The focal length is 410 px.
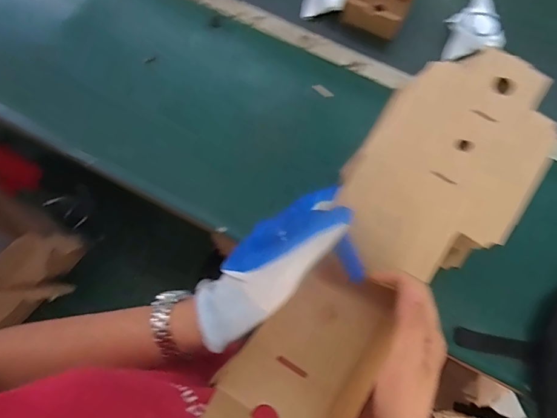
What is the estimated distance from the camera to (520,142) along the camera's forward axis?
1.665ft

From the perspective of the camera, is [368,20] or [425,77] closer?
[425,77]

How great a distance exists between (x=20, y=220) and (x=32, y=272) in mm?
149

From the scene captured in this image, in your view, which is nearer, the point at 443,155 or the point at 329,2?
the point at 443,155

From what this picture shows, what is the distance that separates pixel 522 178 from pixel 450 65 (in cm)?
17.4

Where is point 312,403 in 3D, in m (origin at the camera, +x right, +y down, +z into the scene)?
(0.030, 0.167, 0.351)

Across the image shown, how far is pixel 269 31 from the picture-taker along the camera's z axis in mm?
714

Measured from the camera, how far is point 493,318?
1.846 feet

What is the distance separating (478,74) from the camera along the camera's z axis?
0.537m

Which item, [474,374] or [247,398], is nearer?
[247,398]

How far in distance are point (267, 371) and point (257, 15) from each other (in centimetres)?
61.3

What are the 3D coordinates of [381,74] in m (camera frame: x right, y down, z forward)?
(0.173, -0.224, 0.683)

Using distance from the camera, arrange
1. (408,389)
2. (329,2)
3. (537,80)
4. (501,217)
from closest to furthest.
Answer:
(408,389), (501,217), (537,80), (329,2)

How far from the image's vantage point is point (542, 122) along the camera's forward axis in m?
0.513

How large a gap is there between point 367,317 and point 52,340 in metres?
0.255

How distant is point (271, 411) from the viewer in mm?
325

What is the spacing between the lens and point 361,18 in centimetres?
71.3

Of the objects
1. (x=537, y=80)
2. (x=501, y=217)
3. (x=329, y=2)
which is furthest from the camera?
(x=329, y=2)

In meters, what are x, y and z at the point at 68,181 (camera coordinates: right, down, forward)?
(-0.716, -0.092, 1.439)

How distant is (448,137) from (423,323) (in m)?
0.295

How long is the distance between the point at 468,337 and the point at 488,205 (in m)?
0.189

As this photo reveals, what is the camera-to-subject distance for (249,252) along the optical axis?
319 millimetres

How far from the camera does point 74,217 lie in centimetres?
142.7
